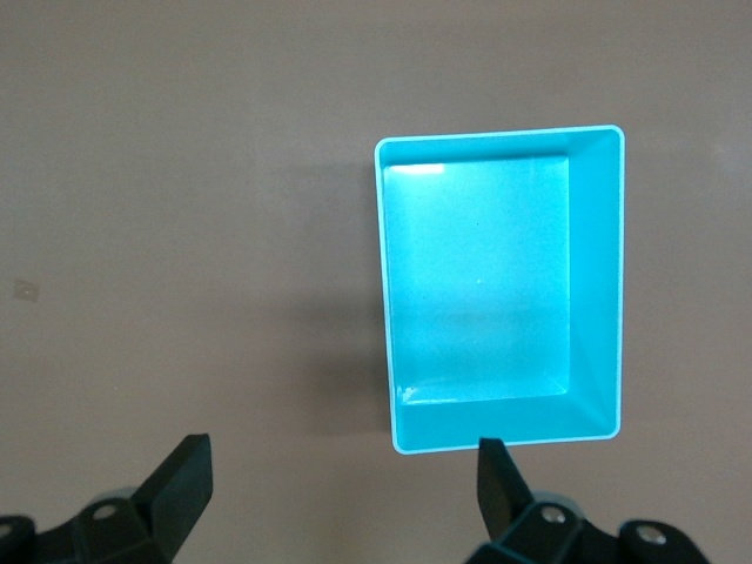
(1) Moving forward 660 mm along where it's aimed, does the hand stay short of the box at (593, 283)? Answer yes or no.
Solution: No.
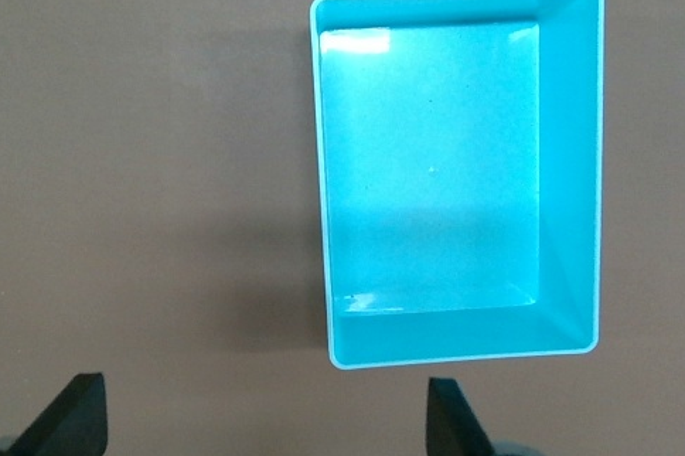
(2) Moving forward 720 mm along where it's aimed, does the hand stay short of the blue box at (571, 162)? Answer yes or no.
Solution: No.
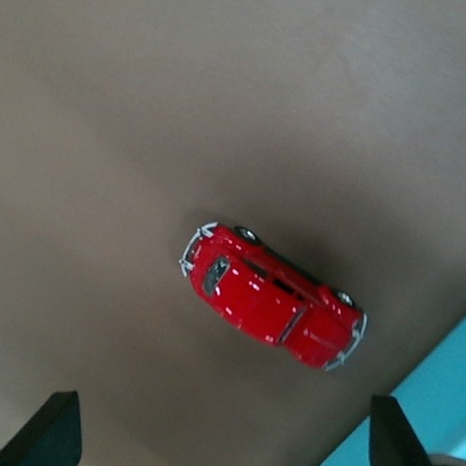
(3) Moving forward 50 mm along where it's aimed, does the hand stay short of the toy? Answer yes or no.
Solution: Yes.
